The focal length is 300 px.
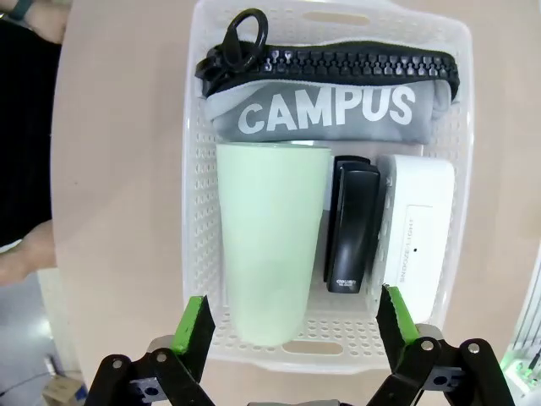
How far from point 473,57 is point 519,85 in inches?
2.42

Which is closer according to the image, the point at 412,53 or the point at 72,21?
the point at 412,53

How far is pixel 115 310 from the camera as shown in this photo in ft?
1.108

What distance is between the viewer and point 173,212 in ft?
0.962

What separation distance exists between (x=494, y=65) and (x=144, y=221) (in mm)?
395

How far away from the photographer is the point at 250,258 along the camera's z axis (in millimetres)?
193

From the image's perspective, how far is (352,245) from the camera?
9.06 inches

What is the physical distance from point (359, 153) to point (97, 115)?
0.269 meters

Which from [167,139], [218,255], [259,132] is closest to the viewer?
[259,132]

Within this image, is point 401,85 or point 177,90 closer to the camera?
point 401,85

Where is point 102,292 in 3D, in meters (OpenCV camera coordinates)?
(-0.218, 0.093, 0.333)

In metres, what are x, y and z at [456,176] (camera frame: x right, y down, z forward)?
(0.135, -0.031, 0.201)

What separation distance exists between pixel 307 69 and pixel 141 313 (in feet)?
1.047

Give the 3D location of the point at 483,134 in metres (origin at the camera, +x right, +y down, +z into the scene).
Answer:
(0.201, -0.081, 0.241)

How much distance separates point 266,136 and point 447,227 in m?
0.148

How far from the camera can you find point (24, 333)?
5.180ft

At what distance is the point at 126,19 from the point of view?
245 millimetres

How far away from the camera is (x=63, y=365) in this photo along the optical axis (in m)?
1.616

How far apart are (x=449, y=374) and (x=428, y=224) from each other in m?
0.133

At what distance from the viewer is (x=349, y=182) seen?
0.704 ft

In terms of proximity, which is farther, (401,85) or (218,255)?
(218,255)

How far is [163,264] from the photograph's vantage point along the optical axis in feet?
1.018

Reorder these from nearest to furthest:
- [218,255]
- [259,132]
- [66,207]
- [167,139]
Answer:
[259,132]
[218,255]
[167,139]
[66,207]
